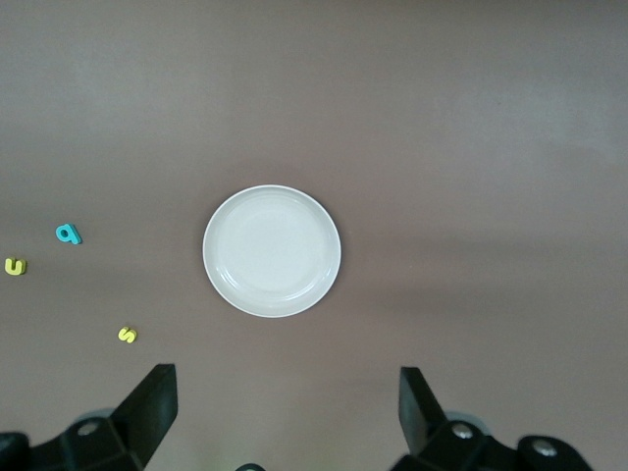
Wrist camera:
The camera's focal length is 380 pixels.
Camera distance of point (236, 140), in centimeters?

53.6 cm

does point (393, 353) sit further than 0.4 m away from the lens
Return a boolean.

True

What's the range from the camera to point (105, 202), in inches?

21.7 in

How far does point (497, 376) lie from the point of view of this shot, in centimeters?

63.2 cm

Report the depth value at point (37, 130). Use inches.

20.6 in

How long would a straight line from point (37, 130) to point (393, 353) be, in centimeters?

62.4 cm

